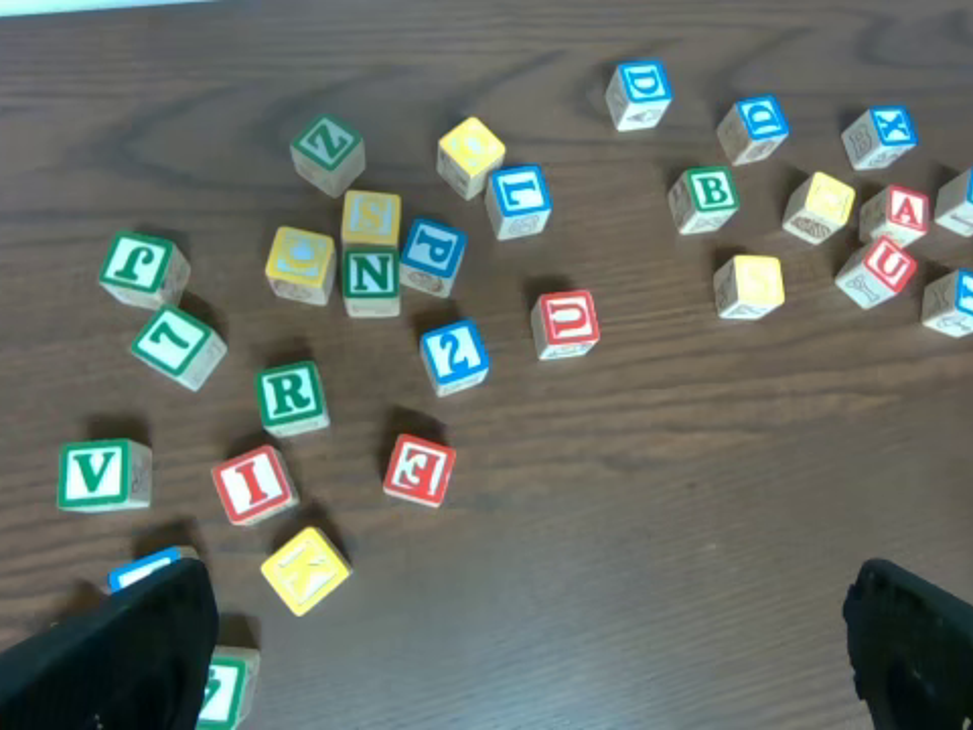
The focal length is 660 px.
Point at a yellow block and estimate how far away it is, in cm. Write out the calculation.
Location: (307, 568)
Opposite edges: (284, 545), (326, 595)
Size in the image = √((326 - 284)² + (595 - 545)²) = 65 px
Physical size ≈ 3.1 cm
Distance from the camera = focal length · physical size / size in the image = 660 · 3.1 / 65 = 31.5 cm
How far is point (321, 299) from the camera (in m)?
0.363
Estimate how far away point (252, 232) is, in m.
0.379
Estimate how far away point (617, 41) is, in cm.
46.1
